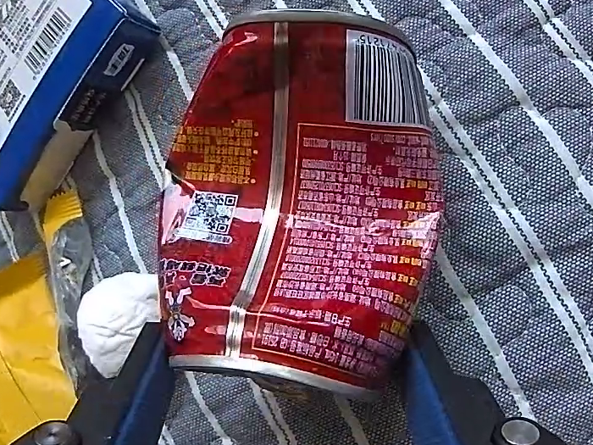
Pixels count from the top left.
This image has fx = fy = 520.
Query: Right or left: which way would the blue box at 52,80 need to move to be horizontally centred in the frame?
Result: right
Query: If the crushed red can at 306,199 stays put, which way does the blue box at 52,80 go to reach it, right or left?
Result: right
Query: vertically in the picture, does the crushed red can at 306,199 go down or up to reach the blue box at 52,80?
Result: up
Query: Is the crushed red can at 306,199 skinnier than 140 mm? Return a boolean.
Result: true
